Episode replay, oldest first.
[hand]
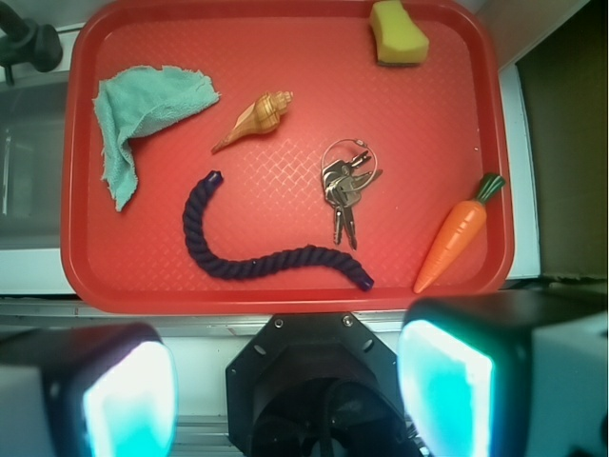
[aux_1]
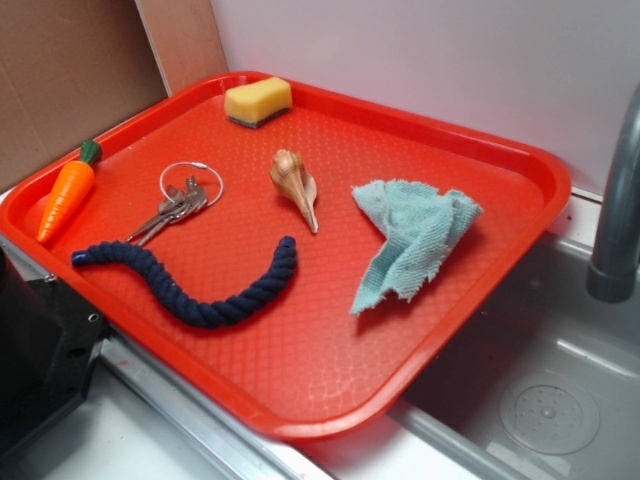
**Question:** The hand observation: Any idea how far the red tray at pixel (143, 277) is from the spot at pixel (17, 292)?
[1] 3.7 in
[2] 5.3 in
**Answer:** [2]

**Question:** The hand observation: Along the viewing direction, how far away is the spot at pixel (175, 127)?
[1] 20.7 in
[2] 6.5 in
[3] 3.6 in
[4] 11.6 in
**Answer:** [4]

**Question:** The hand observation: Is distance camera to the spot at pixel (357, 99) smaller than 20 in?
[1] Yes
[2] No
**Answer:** [1]

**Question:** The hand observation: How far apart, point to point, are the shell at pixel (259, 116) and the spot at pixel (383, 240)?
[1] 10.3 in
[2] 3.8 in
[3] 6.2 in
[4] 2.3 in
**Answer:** [3]

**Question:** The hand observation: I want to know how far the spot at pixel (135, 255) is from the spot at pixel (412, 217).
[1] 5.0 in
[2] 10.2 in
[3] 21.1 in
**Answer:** [2]

